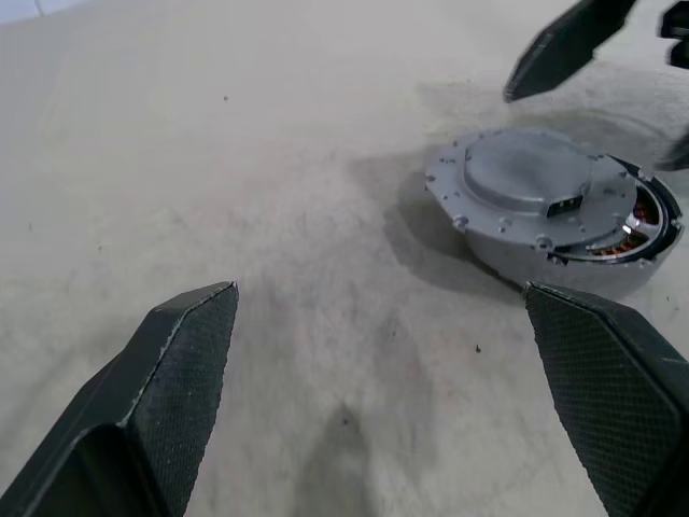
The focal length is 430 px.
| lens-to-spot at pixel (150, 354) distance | 6.6 cm |
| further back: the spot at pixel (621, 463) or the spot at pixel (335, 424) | the spot at pixel (335, 424) |
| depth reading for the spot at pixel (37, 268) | 21.9 cm |
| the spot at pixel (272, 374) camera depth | 17.5 cm |
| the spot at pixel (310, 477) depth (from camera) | 14.6 cm |
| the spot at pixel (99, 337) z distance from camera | 18.9 cm |
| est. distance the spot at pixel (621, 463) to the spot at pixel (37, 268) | 25.5 cm |
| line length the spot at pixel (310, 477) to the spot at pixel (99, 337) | 11.3 cm |
